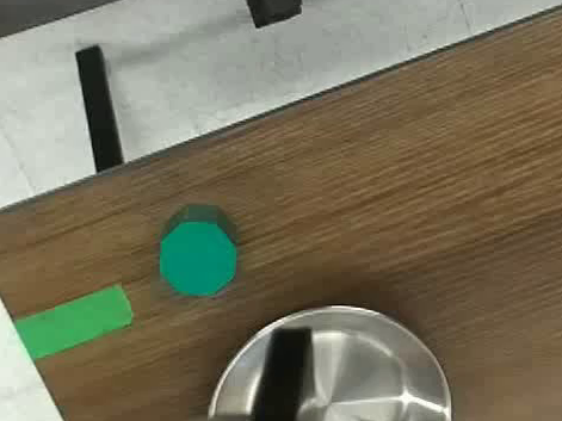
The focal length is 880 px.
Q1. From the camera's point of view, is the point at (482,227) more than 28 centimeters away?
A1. Yes.

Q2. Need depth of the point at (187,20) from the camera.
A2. 115.1 centimeters.

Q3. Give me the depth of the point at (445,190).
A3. 49.0 centimeters.

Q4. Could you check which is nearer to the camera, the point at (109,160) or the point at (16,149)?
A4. The point at (109,160).

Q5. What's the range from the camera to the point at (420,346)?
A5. 48.3 centimeters.

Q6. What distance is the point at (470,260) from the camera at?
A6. 50.0 centimeters.

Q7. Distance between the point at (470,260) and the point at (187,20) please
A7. 73.9 centimeters.

